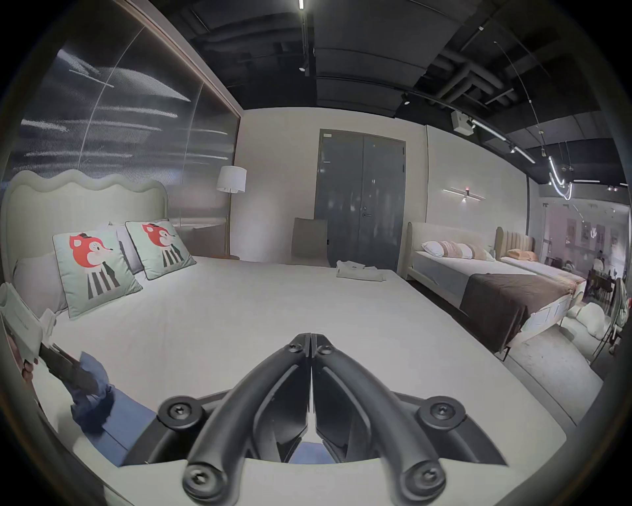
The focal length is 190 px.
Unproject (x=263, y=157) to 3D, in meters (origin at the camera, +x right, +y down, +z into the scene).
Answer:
(-0.840, -1.528, 2.656)

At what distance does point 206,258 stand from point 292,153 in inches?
84.87

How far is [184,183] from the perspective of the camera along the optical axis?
1.621 meters

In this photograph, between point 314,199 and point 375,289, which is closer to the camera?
point 375,289

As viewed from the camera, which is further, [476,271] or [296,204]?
[296,204]

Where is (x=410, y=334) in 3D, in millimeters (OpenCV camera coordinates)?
(312, 264, 532)

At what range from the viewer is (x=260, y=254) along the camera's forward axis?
2.890m

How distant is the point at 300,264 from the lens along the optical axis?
1815 mm

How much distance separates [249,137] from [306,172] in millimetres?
1181

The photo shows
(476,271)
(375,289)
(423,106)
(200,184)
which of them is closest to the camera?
(375,289)

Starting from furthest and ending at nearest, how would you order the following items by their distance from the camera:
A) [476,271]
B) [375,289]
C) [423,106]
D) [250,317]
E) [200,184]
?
[423,106], [200,184], [476,271], [375,289], [250,317]

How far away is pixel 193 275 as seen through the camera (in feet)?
3.066

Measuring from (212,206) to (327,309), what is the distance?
7.641 feet

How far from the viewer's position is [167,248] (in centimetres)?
92.9

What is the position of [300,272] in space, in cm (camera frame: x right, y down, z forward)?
(-9.8, 11.8, 116.4)

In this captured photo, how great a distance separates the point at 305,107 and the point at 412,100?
2025 mm

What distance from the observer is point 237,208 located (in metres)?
2.764

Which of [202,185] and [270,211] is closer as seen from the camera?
[202,185]

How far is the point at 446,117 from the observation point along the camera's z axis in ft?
8.012

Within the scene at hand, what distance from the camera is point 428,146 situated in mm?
2564

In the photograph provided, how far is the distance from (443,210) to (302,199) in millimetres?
2437

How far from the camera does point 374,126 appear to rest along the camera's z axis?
255.9cm

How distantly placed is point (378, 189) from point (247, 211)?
2.114 m
